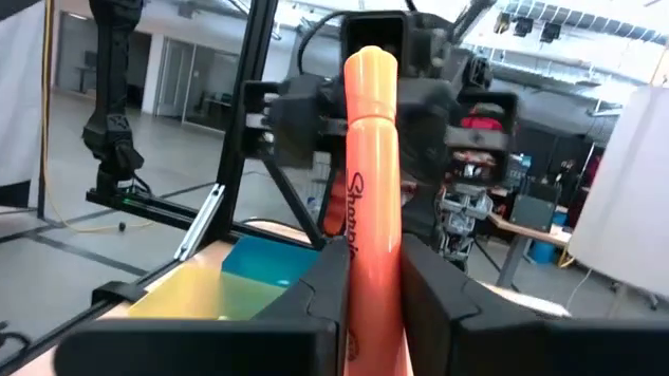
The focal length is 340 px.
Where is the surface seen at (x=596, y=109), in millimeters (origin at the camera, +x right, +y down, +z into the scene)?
(3055, -918, 3953)

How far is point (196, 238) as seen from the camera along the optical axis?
56.4 centimetres

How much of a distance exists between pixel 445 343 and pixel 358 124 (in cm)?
6.4

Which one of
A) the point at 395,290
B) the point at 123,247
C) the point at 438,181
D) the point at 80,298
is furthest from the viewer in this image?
the point at 123,247

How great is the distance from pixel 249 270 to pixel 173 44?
5.424 metres

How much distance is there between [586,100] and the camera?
13.051ft

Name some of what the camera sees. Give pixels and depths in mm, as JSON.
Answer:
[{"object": "orange marker", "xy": [369, 157], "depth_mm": 100}]

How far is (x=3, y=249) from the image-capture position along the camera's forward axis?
70.26 inches

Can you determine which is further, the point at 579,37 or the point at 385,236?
the point at 579,37

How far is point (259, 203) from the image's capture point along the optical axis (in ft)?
11.526

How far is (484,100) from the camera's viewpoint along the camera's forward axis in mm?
208

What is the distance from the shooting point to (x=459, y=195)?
210.9 cm

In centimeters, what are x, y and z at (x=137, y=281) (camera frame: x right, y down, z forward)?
(-26.4, 12.5, 45.4)

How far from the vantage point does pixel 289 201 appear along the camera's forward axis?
617mm

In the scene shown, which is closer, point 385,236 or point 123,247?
point 385,236

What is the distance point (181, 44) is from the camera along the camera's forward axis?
16.230ft

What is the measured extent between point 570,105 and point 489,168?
4754 mm
